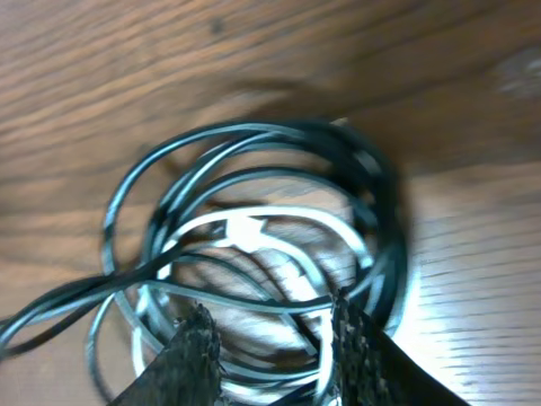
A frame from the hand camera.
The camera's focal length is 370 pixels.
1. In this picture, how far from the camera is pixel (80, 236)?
19.1 cm
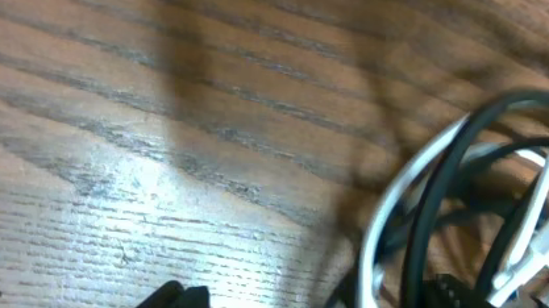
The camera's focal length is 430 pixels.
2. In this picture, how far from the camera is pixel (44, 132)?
13.0 cm
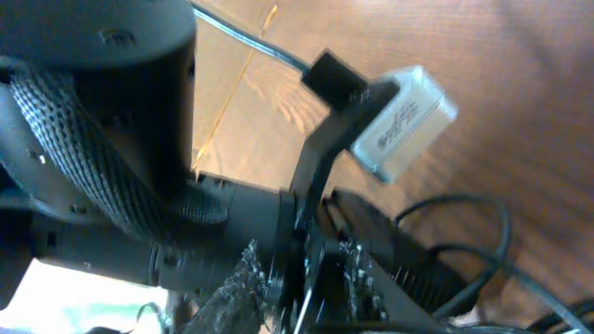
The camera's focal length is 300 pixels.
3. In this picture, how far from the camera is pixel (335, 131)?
12.0 cm
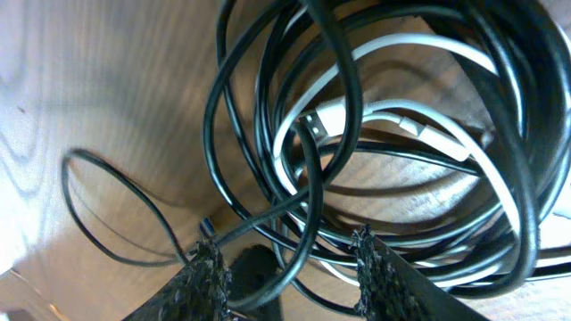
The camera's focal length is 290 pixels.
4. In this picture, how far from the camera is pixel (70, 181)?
28.4 cm
